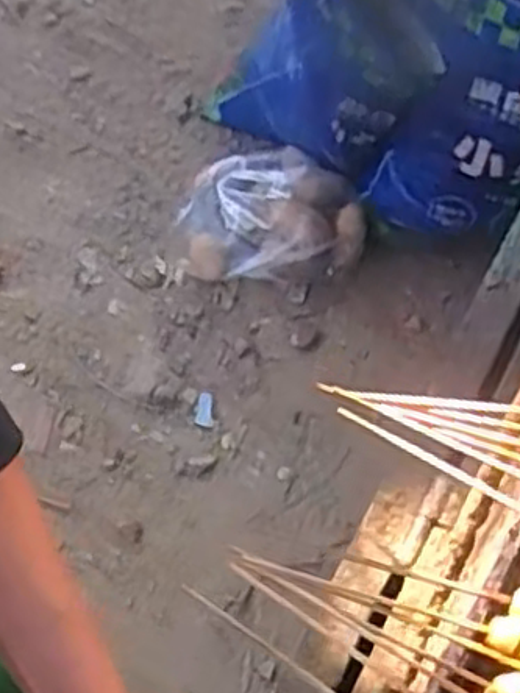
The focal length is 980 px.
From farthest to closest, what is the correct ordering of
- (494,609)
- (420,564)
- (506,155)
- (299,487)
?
(299,487) > (506,155) > (420,564) > (494,609)

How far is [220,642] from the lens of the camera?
1.235m

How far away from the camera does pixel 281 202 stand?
1374 mm

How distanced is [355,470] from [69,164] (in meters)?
0.632

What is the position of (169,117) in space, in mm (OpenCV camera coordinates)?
(-140, -346, 1547)

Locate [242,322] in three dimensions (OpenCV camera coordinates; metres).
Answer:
(-0.026, -0.033, 1.443)

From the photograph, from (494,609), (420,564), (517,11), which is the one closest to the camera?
(494,609)

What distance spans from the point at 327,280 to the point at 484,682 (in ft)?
3.297

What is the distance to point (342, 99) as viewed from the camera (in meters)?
1.256

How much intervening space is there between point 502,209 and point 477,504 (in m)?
0.674

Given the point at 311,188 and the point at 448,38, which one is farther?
the point at 311,188

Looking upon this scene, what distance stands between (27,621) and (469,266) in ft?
3.774

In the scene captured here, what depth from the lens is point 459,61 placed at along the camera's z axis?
1.114 m

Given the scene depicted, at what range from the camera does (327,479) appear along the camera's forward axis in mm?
1340

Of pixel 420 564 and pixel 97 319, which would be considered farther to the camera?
pixel 97 319

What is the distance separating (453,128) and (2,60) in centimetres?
76.5

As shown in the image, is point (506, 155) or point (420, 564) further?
point (506, 155)

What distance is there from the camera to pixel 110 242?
1471 millimetres

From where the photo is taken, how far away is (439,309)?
146.1 centimetres

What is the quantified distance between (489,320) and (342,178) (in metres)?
0.541

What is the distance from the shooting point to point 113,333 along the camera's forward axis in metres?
1.420

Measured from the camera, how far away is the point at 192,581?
1.257 meters

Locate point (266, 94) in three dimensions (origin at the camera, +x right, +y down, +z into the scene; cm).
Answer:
(0.7, -34.9, 142.4)
